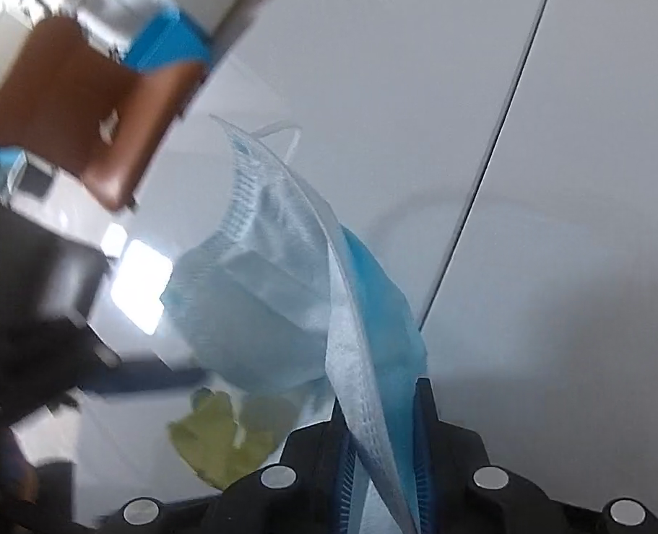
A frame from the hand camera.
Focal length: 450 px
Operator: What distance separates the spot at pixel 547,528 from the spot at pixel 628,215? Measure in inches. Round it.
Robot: approx. 5 in
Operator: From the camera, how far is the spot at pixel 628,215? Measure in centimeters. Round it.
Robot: approx. 14 cm
